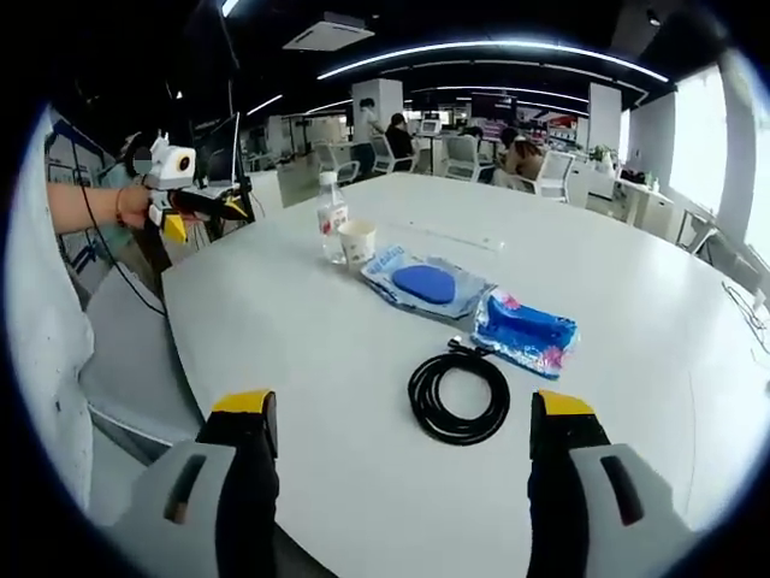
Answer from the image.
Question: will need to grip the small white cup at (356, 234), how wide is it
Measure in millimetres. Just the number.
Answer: 57

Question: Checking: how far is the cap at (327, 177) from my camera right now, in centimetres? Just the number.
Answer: 41.3

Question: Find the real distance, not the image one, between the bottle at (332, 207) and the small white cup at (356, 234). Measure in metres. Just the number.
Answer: 0.066

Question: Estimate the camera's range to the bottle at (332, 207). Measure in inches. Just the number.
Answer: 17.1

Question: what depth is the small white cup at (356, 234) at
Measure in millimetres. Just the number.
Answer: 446

